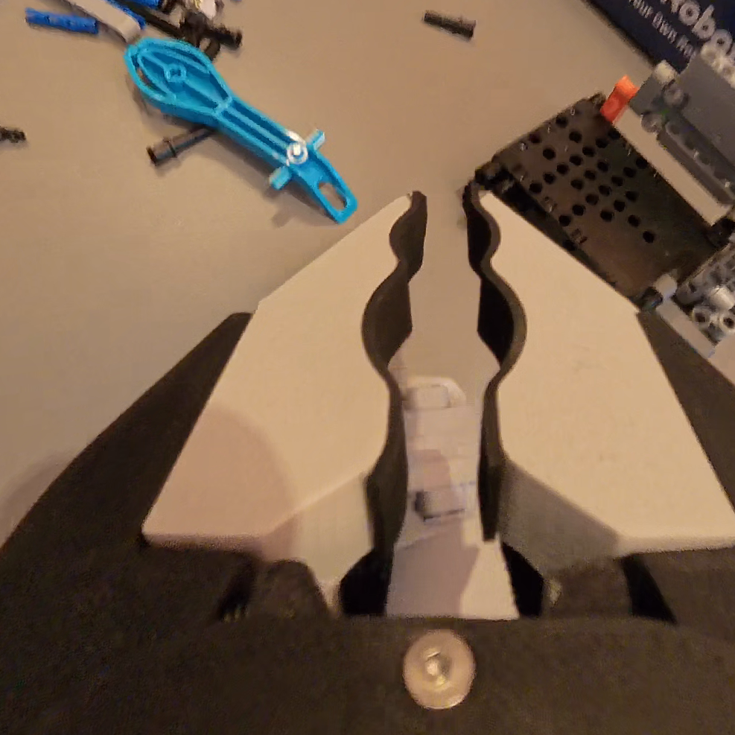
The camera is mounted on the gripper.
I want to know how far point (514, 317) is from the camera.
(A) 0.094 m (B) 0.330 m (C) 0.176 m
A
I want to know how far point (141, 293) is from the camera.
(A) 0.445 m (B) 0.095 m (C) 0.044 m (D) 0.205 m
D
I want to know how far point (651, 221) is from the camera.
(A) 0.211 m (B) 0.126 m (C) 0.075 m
A
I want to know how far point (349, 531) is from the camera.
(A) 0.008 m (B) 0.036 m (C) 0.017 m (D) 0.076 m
D
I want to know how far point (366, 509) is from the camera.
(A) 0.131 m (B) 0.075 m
B
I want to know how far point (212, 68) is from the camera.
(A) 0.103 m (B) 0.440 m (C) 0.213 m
C
